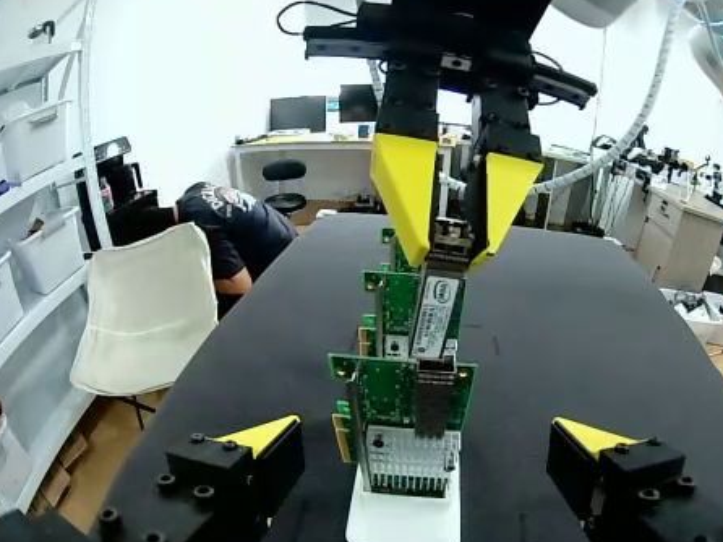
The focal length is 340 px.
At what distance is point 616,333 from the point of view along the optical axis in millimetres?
357

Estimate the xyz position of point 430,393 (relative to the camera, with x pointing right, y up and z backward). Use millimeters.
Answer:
(27, -50, -131)

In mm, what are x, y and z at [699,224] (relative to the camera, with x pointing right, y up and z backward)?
(1799, 313, -1158)

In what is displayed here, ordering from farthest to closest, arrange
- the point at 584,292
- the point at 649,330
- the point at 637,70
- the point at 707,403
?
the point at 637,70, the point at 584,292, the point at 649,330, the point at 707,403

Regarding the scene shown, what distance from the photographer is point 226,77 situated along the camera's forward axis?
2.302m

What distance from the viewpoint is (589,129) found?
2243 millimetres

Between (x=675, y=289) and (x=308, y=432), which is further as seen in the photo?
(x=675, y=289)

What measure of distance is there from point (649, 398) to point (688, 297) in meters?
1.852

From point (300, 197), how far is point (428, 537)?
7.163 feet

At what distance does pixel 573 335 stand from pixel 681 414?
179mm

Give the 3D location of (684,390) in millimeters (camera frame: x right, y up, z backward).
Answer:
(376, -137, -248)

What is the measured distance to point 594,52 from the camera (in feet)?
6.381

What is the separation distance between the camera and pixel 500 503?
0.198 m

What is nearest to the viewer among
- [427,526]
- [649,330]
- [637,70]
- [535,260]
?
[427,526]

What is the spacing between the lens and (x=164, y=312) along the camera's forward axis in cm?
103.9

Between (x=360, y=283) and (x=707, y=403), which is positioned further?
(x=360, y=283)

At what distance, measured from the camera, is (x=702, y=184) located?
1680mm

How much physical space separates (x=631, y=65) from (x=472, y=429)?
328.7 cm

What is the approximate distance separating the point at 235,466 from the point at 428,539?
194mm

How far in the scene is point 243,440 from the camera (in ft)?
0.274

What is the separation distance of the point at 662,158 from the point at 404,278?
88.17 inches

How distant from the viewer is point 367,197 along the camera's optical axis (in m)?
3.031

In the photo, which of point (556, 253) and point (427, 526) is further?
point (556, 253)
